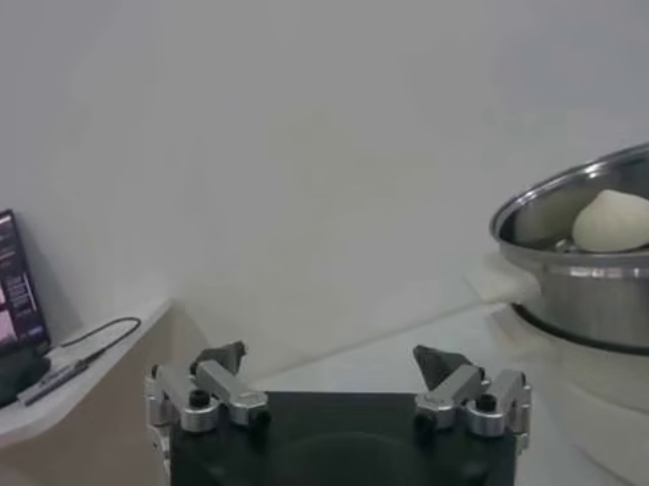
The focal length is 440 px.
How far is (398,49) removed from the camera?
26.02 inches

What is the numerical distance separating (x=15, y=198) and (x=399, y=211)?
0.670m

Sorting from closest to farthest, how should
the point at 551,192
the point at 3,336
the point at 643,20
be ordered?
1. the point at 551,192
2. the point at 643,20
3. the point at 3,336

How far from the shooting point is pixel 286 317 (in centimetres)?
77.0

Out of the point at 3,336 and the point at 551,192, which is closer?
the point at 551,192

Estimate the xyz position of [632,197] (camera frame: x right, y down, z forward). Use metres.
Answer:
(0.308, -0.046, 0.440)

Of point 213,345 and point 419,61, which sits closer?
point 419,61

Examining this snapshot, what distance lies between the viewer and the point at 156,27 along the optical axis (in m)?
0.673

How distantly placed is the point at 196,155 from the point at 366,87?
29.6 cm

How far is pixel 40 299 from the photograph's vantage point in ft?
2.428

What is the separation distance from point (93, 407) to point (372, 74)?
803mm

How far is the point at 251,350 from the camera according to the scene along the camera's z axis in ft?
2.585

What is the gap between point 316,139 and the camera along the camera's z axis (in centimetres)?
69.8

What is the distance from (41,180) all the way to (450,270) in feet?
2.356

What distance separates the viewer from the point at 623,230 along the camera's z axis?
0.426 metres

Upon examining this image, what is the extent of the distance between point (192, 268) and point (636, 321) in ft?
2.117

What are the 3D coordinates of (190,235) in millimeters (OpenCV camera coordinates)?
(-231, -12, 746)

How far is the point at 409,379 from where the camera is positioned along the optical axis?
2.040ft

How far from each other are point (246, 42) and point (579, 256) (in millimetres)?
575

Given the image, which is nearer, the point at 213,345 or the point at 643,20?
the point at 643,20

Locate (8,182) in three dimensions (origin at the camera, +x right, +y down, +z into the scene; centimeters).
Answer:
(-55.4, -10.5, 74.1)

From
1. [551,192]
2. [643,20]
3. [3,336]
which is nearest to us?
[551,192]

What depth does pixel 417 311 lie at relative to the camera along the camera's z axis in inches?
29.59
